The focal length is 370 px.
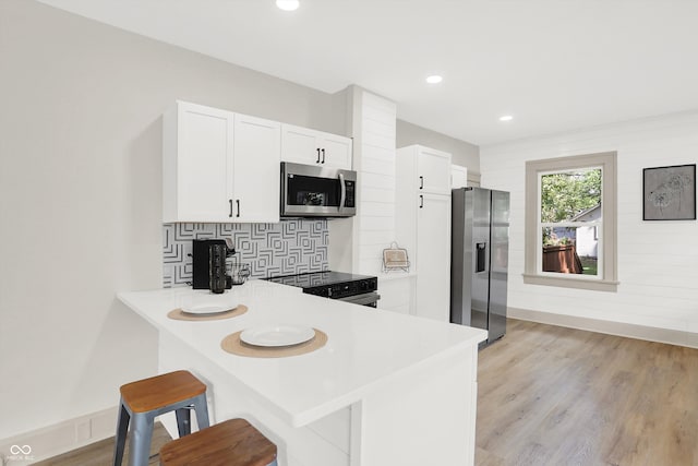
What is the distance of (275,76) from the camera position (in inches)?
124

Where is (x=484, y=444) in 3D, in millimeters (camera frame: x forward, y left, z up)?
(2271, -839, -1308)

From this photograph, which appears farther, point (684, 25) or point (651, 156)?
point (651, 156)

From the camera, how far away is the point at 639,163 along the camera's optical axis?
448 centimetres

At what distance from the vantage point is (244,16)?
7.62ft

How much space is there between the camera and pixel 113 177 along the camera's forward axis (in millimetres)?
2367

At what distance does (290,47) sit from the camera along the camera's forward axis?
270 centimetres

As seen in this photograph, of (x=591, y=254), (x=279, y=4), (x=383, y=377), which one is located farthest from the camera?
(x=591, y=254)

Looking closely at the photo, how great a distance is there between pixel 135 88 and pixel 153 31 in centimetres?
40

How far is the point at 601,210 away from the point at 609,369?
2244 millimetres

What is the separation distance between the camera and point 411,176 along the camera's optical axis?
12.3 ft

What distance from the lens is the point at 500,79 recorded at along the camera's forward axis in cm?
326

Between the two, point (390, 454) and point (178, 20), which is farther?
point (178, 20)

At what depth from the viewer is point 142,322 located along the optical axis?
2.47 metres

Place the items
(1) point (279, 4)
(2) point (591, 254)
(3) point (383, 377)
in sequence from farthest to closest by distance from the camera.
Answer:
1. (2) point (591, 254)
2. (1) point (279, 4)
3. (3) point (383, 377)

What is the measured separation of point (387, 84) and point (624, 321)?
414cm

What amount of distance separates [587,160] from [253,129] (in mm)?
4436

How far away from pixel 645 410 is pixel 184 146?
374 cm

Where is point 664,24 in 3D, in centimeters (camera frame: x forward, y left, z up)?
(241, -207, 137)

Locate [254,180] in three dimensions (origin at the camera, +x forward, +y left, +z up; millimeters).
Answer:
(2664, 684, 380)

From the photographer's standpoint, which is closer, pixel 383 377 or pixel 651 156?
pixel 383 377

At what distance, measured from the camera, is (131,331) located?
243cm

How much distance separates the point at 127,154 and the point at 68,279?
86 centimetres
